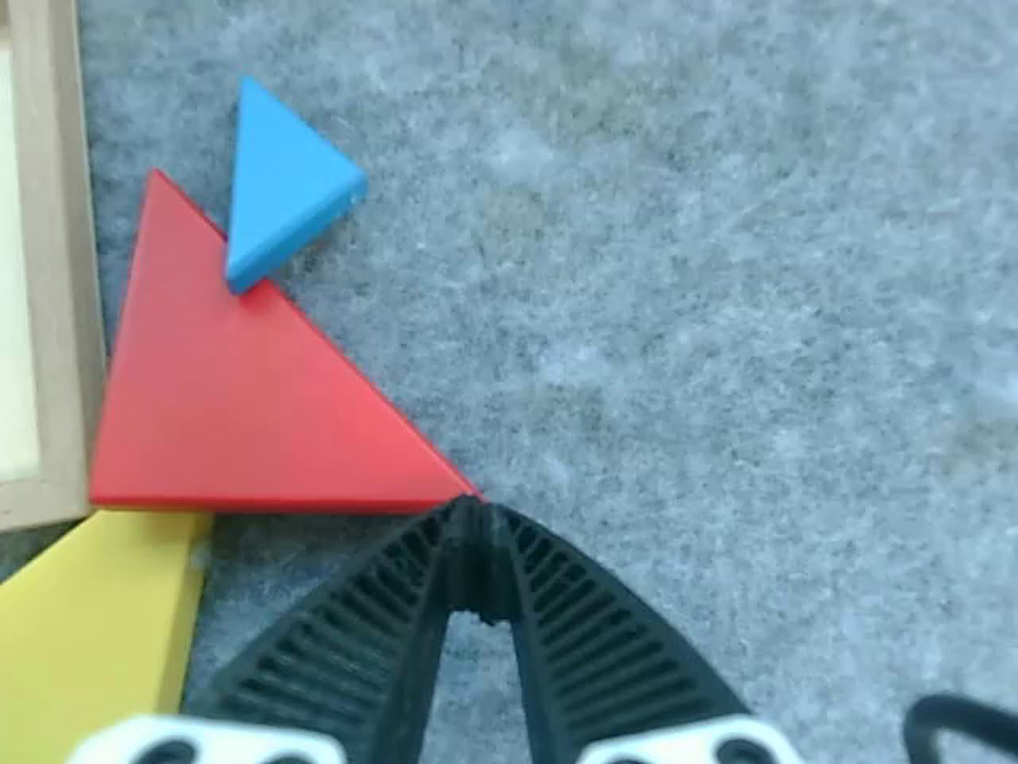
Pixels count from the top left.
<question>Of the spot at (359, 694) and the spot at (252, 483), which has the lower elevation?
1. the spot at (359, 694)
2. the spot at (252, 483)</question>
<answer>2</answer>
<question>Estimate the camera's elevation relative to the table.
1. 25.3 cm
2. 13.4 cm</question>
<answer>2</answer>
